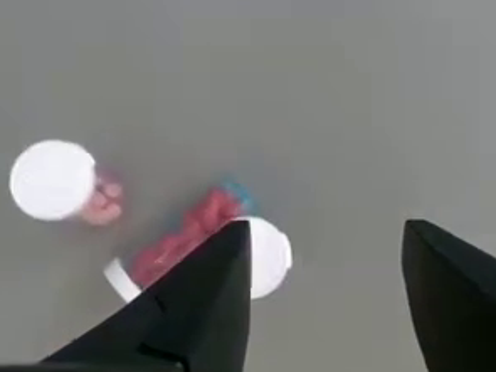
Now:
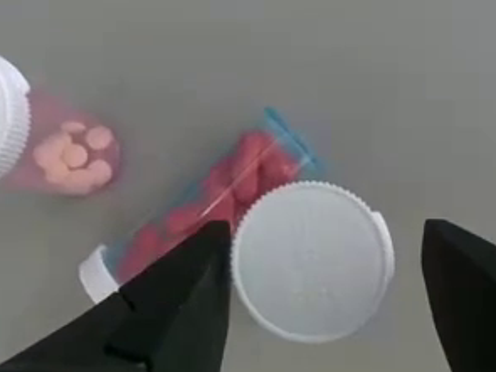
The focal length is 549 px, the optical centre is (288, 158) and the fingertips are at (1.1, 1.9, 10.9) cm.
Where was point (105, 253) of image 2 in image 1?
[121, 262]
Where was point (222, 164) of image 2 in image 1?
[195, 207]
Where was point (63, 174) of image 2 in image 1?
[91, 211]
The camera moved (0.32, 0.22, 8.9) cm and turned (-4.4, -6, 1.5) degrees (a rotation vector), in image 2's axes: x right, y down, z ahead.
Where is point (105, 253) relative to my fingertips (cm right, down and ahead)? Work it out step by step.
In image 1: (121, 262)
Lens distortion: small
Without the rotation = (121, 262) rotated by (4.4, 6, -1.5) degrees = (186, 220)
Parallax in x = 186 - 105 = 81 px
Pixels from centre = 186 - 288 = -102 px
Depth = (focal length * move right - pixels from centre * move ahead) / parallax = (549 * 0.32 - (-102) * 8.9) / 81 = (175.68 - (-907.8)) / 81 = 1083.48 / 81 = 13.4 cm
Right of the camera = (x - centre x) * depth / focal length = (105 - 288) * 13.4 / 549 = -4.5 cm
Down from the camera = (y - centre y) * depth / focal length = (253 - 158) * 13.4 / 549 = 2.3 cm
From the fingertips = (right, down, depth) - fingertips = (-4.5, 2.3, 13.4) - (1.1, 1.9, 10.9) = (-5.6, 0.4, 2.5) cm
Between the fingers? no
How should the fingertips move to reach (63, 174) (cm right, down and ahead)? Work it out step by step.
In image 1: (91, 211)
Lens distortion: small
Without the rotation = (91, 211) rotated by (4.4, 6, -1.5) degrees = (155, 172)
Parallax in x = 155 - 63 = 92 px
Pixels from centre = 155 - 288 = -133 px
Depth = (focal length * move right - pixels from centre * move ahead) / parallax = (549 * 0.32 - (-133) * 8.9) / 92 = (175.68 - (-1183.7)) / 92 = 1359.38 / 92 = 14.8 cm
Right of the camera = (x - centre x) * depth / focal length = (63 - 288) * 14.8 / 549 = -6.1 cm
Down from the camera = (y - centre y) * depth / focal length = (174 - 158) * 14.8 / 549 = 0.4 cm
From the fingertips = (right, down, depth) - fingertips = (-6.1, 0.4, 14.8) - (1.1, 1.9, 10.9) = (-7.2, -1.5, 3.9) cm
Between the fingers? no
